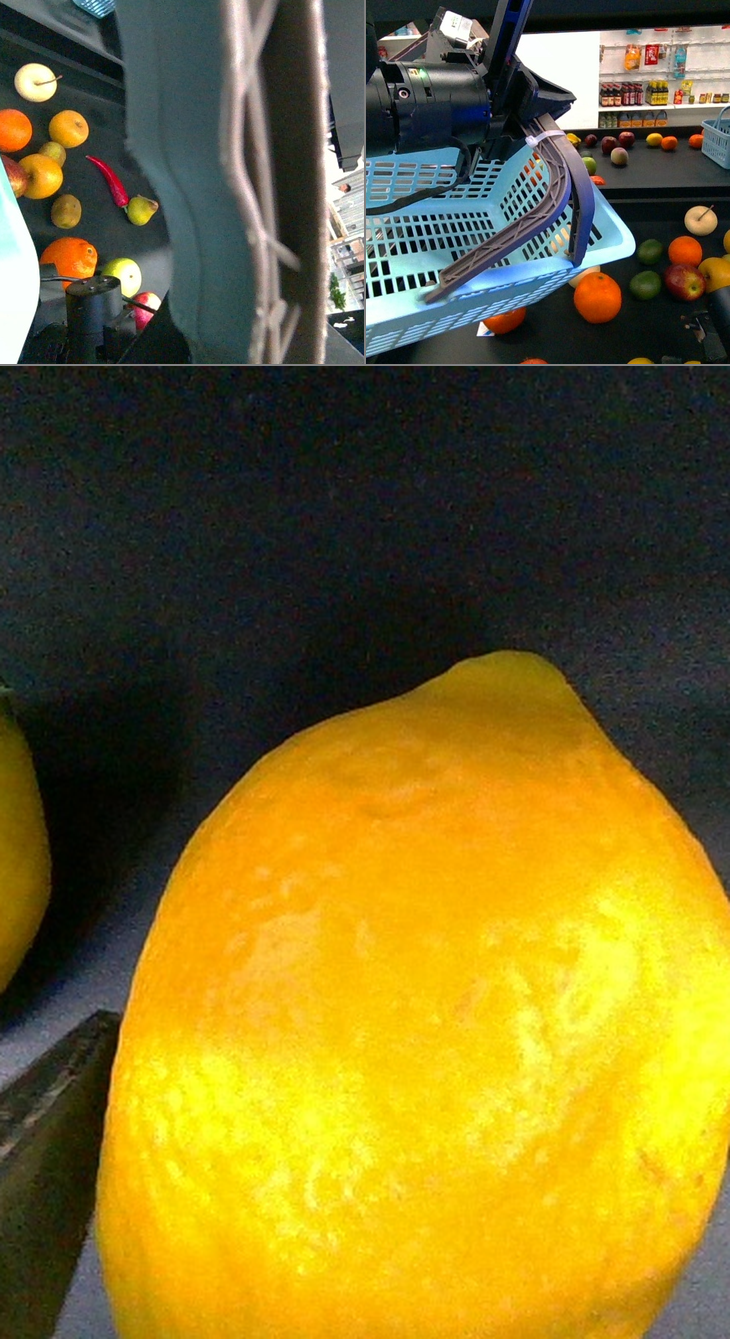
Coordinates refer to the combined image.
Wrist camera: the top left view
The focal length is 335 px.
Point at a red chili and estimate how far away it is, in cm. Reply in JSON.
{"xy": [109, 181], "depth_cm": 80.6}
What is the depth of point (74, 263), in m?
0.542
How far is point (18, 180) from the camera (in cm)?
52.6
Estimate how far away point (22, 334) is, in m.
0.196
